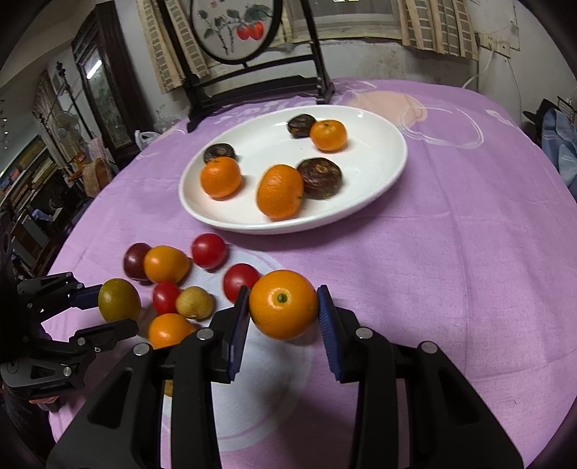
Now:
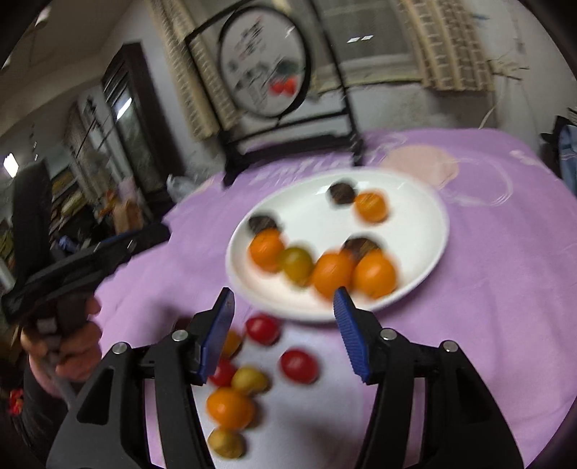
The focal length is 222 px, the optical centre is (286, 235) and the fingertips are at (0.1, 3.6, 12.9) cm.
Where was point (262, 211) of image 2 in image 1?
[220, 142]
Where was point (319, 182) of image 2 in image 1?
[280, 115]
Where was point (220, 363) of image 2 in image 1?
[166, 285]
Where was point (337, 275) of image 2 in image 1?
[284, 185]
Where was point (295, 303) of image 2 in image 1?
[244, 222]
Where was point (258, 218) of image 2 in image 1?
[214, 146]
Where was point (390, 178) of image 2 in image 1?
[352, 111]
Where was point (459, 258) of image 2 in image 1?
[422, 187]
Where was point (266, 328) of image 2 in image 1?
[213, 248]
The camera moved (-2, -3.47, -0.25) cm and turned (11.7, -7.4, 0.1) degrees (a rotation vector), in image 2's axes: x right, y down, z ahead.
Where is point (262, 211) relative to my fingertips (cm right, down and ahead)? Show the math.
Same point in image 1: (220, 142)
Lens distortion: too large to triangulate
Estimated depth ≈ 32.6 cm
Right of the camera = (x - centre x) · depth / focal length = (262 - 286) · 32.6 / 222 = -3.5 cm
Down from the camera = (y - centre y) · depth / focal length = (211 - 235) · 32.6 / 222 = -3.5 cm
From the fingertips = (right, down, depth) - fingertips = (-3.5, -3.5, 32.6) - (0.1, 3.6, 12.9) = (-3.6, -7.1, 19.7) cm
Between the fingers? no
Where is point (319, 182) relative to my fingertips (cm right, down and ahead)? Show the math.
Same point in image 1: (280, 115)
Lens distortion: too large to triangulate
Estimated depth ≈ 34.3 cm
Right of the camera ≈ 5.3 cm
Down from the camera ≈ -8.5 cm
From the fingertips = (right, down, depth) - fingertips = (5.3, -8.5, 34.3) - (0.1, 3.6, 12.9) = (5.2, -12.1, 21.4) cm
Between the fingers? no
